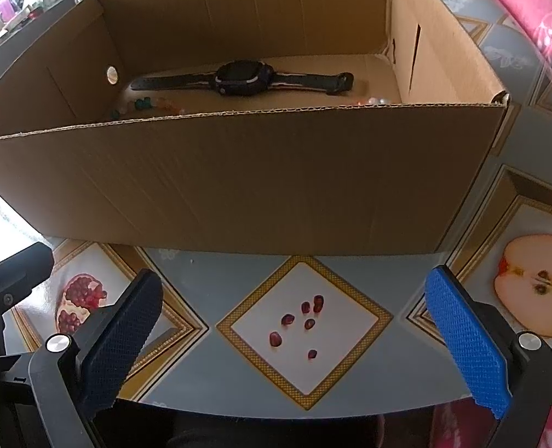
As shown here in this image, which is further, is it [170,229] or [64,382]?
[170,229]

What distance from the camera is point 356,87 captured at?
10.10 inches

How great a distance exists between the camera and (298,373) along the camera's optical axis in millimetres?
157

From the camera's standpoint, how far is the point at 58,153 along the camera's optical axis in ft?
0.406

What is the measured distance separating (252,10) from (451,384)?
314 millimetres

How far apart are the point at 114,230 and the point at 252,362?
111 millimetres

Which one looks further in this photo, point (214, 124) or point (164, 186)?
point (164, 186)

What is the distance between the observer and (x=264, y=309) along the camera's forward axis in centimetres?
17.7

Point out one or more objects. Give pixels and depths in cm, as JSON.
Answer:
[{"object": "black watch", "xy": [240, 77], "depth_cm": 26.1}, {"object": "open cardboard box", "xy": [231, 184], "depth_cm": 13.1}]

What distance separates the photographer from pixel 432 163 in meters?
0.109

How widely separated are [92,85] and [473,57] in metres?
0.317

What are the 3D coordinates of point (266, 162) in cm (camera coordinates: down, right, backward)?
(-2.1, -0.3, -11.7)

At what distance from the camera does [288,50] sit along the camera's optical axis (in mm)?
287

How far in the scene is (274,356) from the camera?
0.163m

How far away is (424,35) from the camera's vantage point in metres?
0.153

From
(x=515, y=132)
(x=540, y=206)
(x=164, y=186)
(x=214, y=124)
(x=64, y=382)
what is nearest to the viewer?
(x=64, y=382)

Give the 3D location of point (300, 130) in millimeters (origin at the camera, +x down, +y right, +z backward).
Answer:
(-29, 8, -101)

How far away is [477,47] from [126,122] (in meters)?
0.129
